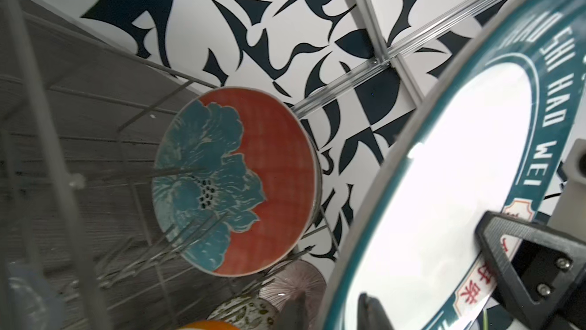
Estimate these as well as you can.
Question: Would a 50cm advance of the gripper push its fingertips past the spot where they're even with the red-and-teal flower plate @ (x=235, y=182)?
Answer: yes

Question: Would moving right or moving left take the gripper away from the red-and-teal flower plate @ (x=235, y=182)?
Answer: right

